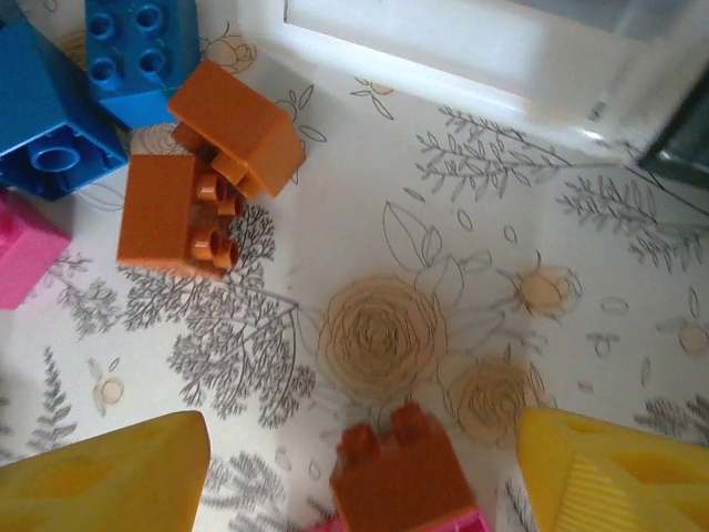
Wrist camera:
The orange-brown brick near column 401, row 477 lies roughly 0.02 m from the fingertips.
